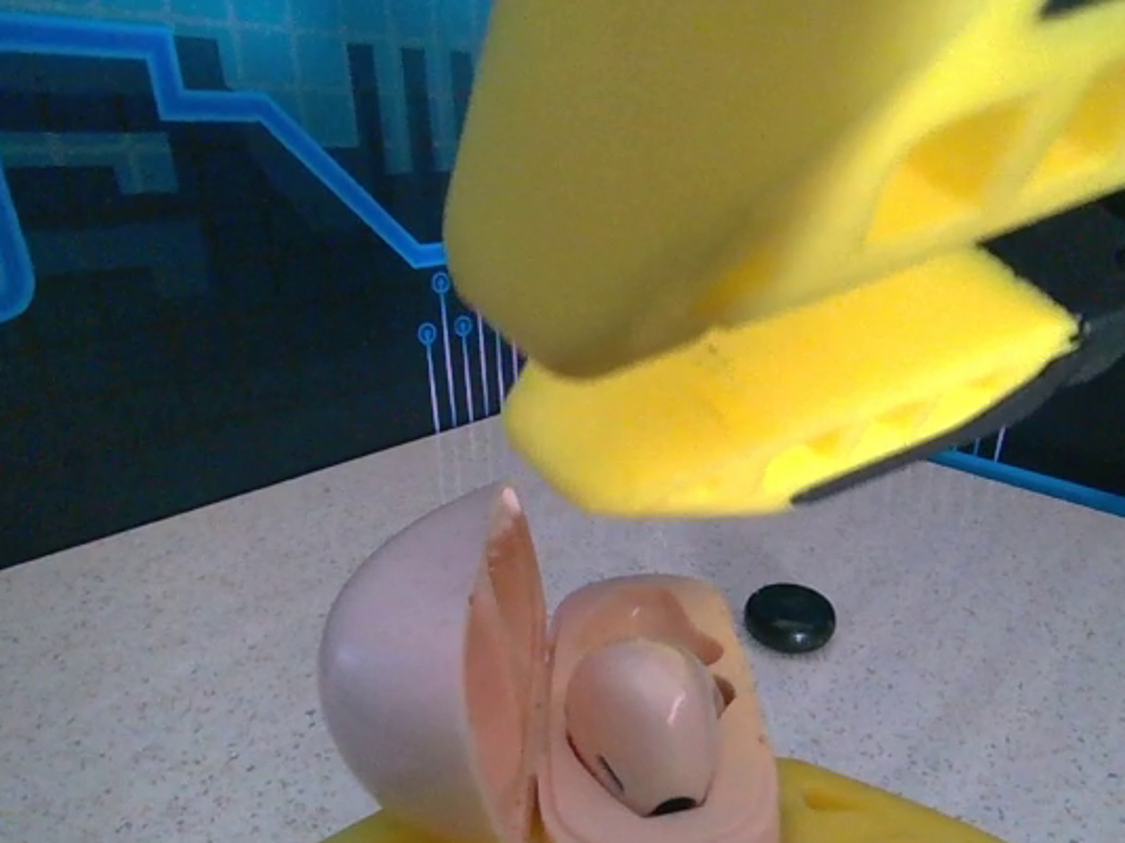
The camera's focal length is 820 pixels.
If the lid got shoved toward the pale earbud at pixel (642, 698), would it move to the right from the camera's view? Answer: Yes.
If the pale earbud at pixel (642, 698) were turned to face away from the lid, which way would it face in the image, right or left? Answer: Right.
